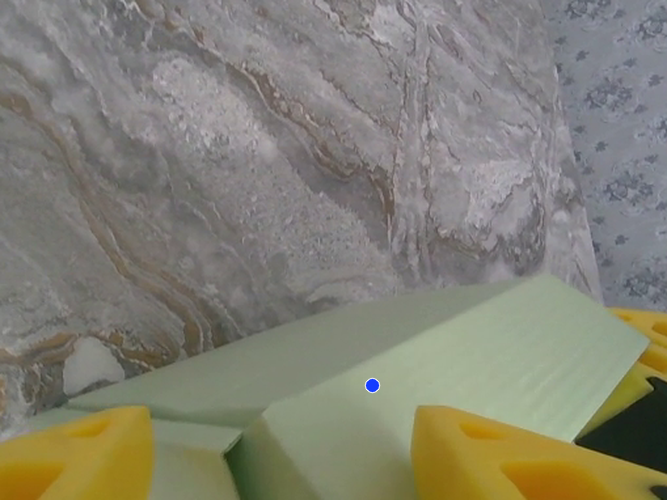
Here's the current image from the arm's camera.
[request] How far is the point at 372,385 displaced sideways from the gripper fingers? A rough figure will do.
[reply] 2 centimeters right
